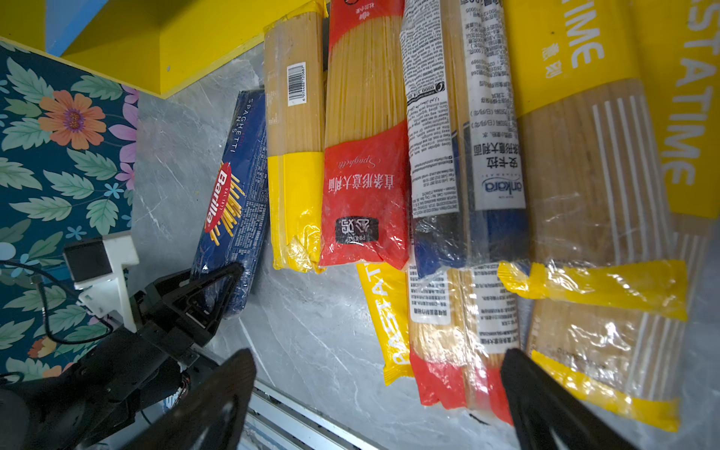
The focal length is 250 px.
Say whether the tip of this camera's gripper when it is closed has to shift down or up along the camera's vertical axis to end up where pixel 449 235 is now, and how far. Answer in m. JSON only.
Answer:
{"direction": "up", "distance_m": 0.039}

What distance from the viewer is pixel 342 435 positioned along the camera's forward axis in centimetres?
28.3

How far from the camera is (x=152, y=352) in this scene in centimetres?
25.5

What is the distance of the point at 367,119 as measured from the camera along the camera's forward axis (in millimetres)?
222

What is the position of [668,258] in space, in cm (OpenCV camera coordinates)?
(15.0, 2.0, 12.9)

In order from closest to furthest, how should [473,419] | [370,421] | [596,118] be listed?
[596,118] < [473,419] < [370,421]

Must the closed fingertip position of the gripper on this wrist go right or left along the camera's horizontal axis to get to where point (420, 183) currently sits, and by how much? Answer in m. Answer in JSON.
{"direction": "right", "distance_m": 0.033}

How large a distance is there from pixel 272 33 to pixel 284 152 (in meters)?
0.131

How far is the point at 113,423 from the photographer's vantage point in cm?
30.5

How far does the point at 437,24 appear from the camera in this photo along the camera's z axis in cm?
18.8

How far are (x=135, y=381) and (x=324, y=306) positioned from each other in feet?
0.632

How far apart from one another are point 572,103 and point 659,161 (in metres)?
0.054

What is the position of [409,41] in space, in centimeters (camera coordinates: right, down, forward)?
(2.6, -13.1, 20.0)

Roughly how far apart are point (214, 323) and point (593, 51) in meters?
0.409

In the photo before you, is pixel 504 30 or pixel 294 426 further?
pixel 294 426

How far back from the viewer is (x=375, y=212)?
0.208 metres

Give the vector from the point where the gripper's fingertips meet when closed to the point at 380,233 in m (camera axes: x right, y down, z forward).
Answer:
(0.005, -0.038, 0.113)

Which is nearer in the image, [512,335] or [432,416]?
[512,335]

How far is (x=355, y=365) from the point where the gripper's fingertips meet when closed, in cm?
21.4

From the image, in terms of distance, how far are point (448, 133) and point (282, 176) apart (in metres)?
0.176

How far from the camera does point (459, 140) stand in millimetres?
174

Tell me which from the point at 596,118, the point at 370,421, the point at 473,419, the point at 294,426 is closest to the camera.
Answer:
the point at 596,118

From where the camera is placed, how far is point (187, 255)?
1.436ft

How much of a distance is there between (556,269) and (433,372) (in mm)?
117

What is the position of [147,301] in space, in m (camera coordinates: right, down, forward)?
(-0.247, 0.085, 0.271)

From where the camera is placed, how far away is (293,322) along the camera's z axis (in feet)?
1.058

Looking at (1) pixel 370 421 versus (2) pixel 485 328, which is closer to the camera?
(2) pixel 485 328
